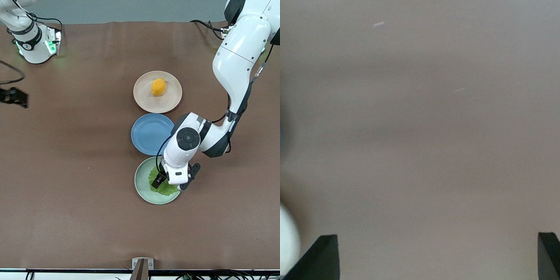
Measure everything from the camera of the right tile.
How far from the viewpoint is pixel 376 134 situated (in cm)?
57.9

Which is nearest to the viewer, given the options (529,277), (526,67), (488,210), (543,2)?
(543,2)

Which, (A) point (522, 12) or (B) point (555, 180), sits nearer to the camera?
(A) point (522, 12)

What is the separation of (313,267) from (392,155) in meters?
0.456

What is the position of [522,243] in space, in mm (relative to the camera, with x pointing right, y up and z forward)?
(187, -188, 612)

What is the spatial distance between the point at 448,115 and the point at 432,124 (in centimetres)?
3.0

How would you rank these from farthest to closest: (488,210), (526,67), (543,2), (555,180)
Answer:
(488,210)
(555,180)
(526,67)
(543,2)

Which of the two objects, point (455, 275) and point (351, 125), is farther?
point (455, 275)

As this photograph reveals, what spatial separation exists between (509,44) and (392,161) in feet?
0.900

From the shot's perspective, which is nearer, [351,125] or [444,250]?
[351,125]

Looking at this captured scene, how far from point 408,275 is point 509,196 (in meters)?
0.259

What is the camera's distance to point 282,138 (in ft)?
1.995

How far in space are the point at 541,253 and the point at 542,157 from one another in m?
0.433

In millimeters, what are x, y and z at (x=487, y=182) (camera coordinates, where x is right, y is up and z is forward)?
(118, -73, 578)

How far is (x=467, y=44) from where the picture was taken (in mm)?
499

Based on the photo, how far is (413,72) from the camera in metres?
0.529

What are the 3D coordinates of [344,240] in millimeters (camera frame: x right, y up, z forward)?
(-138, -189, 669)

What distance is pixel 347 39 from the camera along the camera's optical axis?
527 millimetres

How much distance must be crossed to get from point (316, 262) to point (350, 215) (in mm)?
527

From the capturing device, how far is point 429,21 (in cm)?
49.6

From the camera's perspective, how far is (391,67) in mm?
532

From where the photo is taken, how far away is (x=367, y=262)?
0.680 m

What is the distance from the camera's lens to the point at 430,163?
0.582 m
